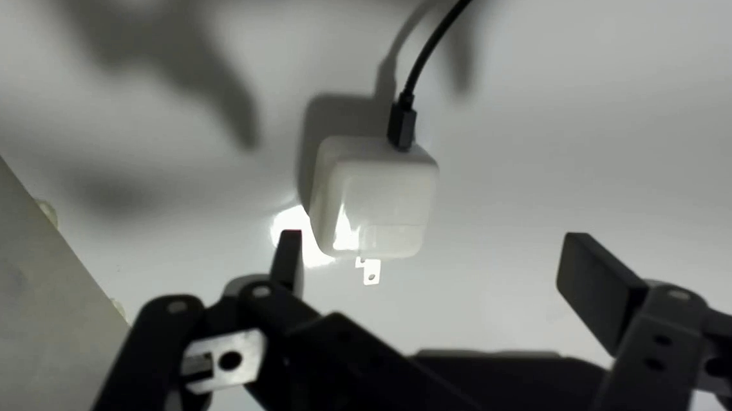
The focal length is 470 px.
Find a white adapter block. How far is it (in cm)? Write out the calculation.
Pixel: (375, 181)
Edges: (367, 258), (379, 137)
Apparent span = √((379 − 367)² + (258 − 137)²) = 122 px
True span ≈ 4.8 cm
Distance = focal length × true span / apparent span = 470 × 4.8 / 122 = 18.5 cm
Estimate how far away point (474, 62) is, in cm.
19.1
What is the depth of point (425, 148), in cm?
20.4
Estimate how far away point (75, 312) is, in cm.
20.9
